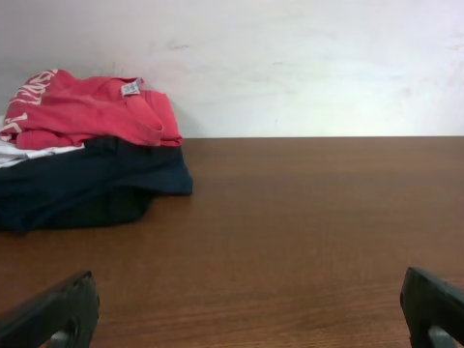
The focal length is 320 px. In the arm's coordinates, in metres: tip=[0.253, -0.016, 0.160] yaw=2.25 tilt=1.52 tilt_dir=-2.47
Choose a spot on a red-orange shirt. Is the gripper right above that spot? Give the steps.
Red-orange shirt: at (87, 110)
Where the gripper would land: below the picture
Gap right in the picture ≈ -0.206 m
Gap up in the picture ≈ 0.319 m
Picture right, in the arm's axes = (cos(yaw), sin(yaw)) = (cos(2.25), sin(2.25)) = (-0.628, 0.778)
Picture up, in the arm's axes = (-sin(yaw), cos(yaw)) = (-0.778, -0.628)
Move = gap right × picture right + gap up × picture up = -0.206 × (-0.628, 0.778) + 0.319 × (-0.778, -0.628) = (-0.119, -0.361) m
Goal = tip + move = (0.253, -0.016) + (-0.119, -0.361) = (0.134, -0.377) m
Length of the move = √((-0.119)² + (-0.361)²) = 0.380 m
Lined up (within 0.02 m)? 0.380 ≥ 0.02, so no
